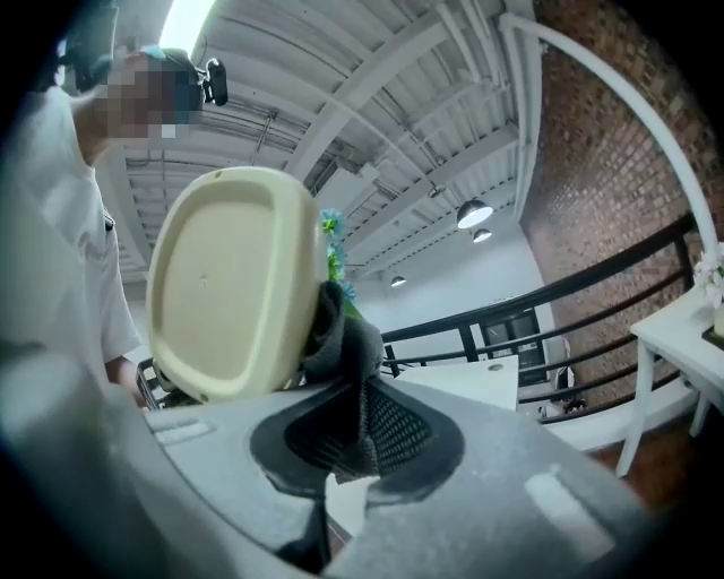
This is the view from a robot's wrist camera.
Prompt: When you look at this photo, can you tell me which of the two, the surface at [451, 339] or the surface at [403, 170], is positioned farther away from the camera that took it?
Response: The surface at [451, 339] is deeper.

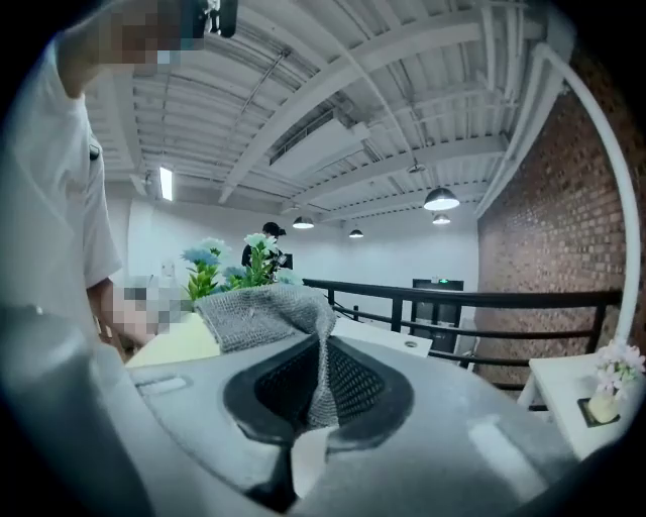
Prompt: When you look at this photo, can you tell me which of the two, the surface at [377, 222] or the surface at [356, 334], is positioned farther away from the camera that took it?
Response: The surface at [377, 222] is deeper.

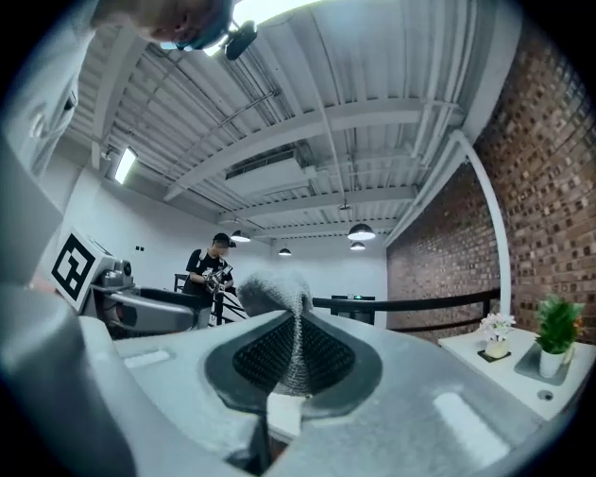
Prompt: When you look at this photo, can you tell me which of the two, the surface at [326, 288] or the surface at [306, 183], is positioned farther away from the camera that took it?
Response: The surface at [326, 288] is deeper.

